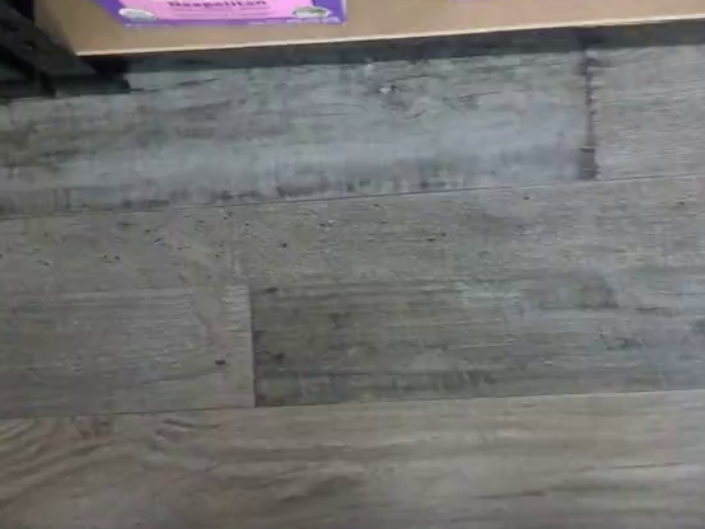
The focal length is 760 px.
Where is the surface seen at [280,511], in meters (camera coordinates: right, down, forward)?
(-0.049, 0.168, 0.521)

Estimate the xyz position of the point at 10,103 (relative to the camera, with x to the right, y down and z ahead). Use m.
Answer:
(-0.247, -0.116, 0.561)

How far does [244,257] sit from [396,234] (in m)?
0.11

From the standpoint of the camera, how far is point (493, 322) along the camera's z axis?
515 millimetres

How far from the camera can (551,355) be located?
51.0 centimetres

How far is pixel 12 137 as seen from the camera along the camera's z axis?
0.56 m

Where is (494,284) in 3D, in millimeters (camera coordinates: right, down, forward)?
(96, 13, 517)

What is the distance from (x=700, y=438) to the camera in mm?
497

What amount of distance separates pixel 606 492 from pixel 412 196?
9.17 inches

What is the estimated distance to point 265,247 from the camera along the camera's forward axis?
0.53m

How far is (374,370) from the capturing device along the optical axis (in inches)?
20.53

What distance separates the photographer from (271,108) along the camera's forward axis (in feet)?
1.78

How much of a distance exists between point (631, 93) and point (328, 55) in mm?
208

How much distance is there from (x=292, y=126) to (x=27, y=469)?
0.996 feet

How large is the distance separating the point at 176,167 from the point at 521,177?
0.789ft

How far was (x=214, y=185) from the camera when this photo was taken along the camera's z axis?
0.54 meters

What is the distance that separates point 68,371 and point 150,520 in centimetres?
11.9

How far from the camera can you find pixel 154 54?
49.1 centimetres

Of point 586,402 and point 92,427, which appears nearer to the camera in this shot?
point 586,402
